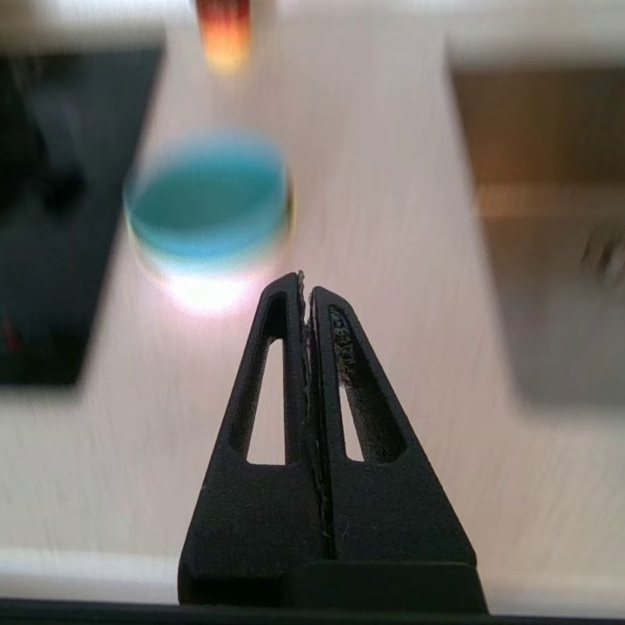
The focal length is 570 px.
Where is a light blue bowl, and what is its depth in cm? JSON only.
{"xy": [207, 196], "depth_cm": 44.0}
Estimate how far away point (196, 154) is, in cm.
43.2
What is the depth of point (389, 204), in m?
0.478
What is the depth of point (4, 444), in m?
0.384
